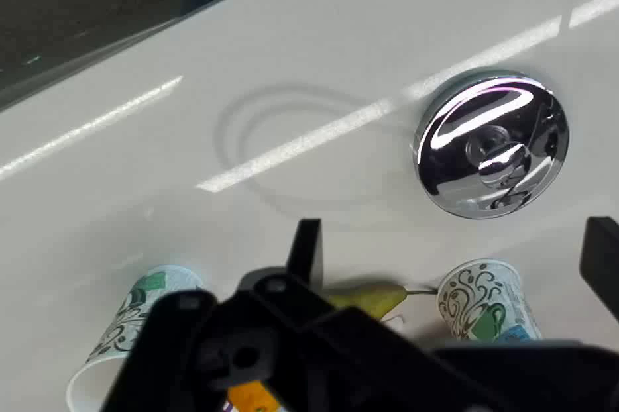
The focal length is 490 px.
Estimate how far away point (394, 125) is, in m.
0.390
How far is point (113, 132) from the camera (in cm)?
36.5
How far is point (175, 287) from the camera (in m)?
0.406
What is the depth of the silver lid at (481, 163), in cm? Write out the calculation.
Real span ≈ 12.9 cm
Endpoints: (459, 215), (521, 74)
Span in the image = √((521 - 459)² + (215 - 74)²) = 154 px
Distance = focal length · real span / span in the image = 490 · 12.9 / 154 = 41.0 cm
